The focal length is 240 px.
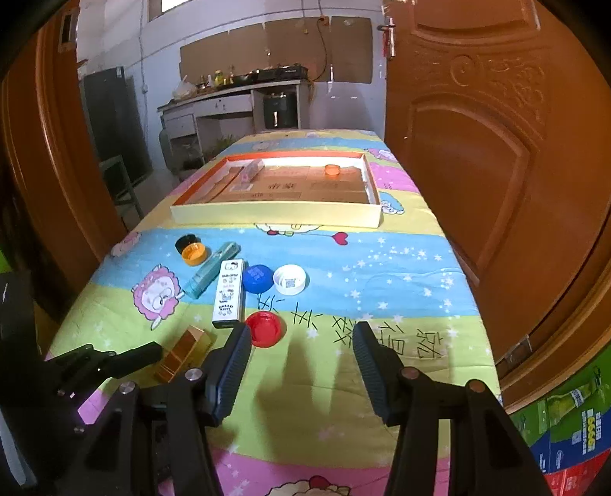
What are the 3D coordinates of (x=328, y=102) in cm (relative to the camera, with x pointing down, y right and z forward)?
(-126.8, 20.0, 177.1)

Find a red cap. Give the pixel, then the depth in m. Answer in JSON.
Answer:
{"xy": [265, 327], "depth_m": 0.189}

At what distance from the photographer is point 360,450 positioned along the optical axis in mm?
110

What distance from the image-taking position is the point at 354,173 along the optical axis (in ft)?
1.41

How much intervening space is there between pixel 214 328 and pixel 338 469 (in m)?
0.15

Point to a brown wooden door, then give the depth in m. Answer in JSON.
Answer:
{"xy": [480, 150], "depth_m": 0.415}

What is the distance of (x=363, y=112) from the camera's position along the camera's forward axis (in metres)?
1.79

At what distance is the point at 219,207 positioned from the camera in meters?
0.30

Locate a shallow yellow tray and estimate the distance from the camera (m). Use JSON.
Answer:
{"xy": [275, 216], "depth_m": 0.306}

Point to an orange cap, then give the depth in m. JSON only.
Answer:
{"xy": [332, 169], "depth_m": 0.428}

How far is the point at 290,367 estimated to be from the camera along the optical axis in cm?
16.4

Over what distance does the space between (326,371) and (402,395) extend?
0.341 feet

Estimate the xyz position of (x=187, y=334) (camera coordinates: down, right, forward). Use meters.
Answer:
(0.069, -0.097, 0.168)

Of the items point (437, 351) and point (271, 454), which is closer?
point (271, 454)

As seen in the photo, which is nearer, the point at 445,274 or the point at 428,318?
the point at 428,318

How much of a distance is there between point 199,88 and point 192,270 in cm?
208.3

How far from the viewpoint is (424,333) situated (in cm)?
17.7

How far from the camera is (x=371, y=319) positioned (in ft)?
0.64

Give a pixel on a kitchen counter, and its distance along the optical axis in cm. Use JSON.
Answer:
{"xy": [228, 100], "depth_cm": 141.2}

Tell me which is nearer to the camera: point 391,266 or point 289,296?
point 289,296

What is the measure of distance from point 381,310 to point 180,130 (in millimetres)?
2068

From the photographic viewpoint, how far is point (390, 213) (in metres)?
0.33
